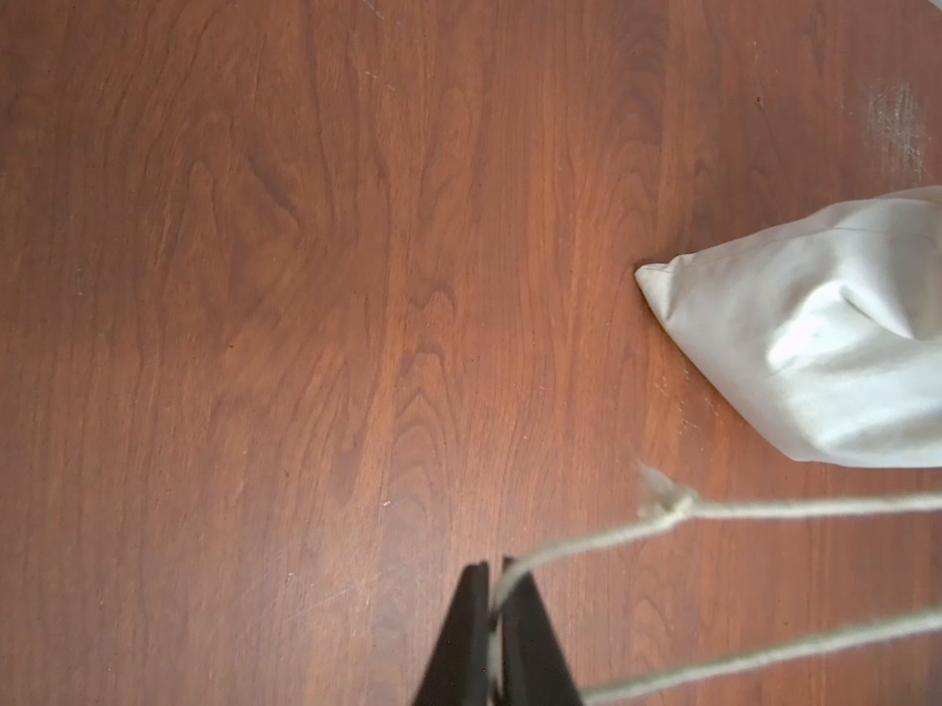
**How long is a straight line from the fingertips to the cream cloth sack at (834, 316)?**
Around 0.207 meters

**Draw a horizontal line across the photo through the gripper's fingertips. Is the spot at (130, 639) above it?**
No

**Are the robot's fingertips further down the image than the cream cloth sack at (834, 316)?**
Yes

